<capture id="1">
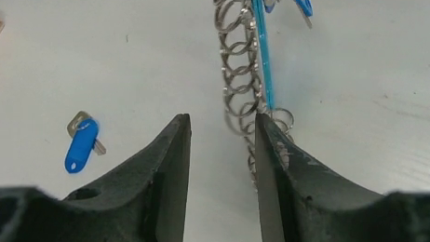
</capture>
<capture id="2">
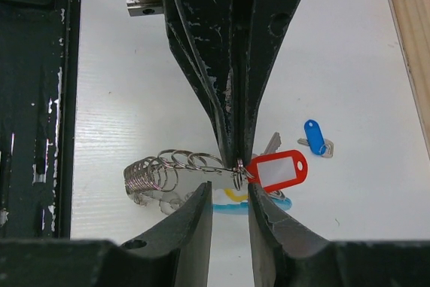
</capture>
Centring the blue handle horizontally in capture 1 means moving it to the right.
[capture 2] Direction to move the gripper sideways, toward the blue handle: right.
